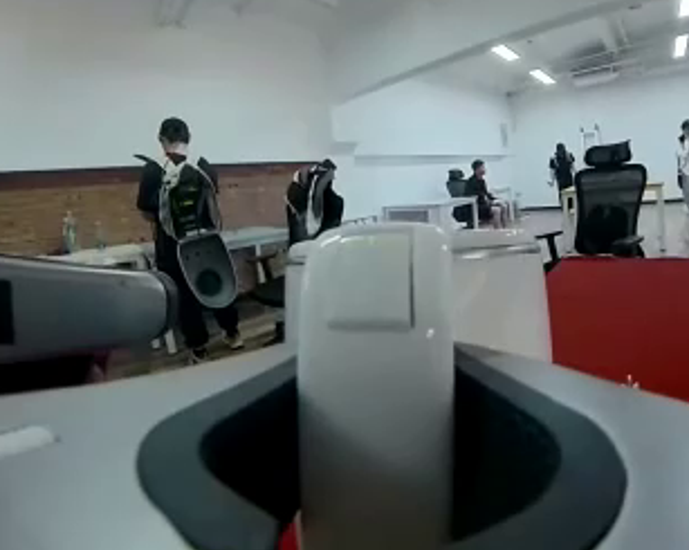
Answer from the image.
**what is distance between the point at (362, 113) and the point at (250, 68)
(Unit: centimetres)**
I'd say 145.3 centimetres.

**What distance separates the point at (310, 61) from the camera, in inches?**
Approximately 127.5 inches.

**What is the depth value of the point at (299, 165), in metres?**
It's 3.468 metres away.

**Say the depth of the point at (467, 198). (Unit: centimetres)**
Somewhere near 428.8 centimetres.

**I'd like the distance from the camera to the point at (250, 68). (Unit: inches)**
113.5 inches.

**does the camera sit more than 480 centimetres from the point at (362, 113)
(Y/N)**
N.

